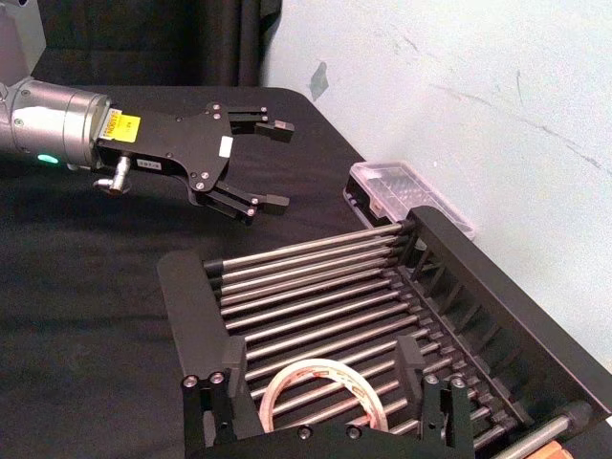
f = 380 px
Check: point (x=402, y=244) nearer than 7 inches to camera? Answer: No.
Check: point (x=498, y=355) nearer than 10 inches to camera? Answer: No.
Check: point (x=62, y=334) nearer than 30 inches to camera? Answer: Yes.
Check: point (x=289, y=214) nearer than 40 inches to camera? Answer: Yes.
